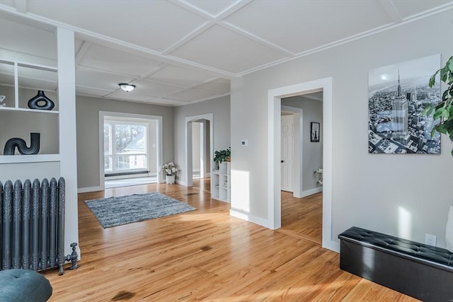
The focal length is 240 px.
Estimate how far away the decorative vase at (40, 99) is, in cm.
247.3
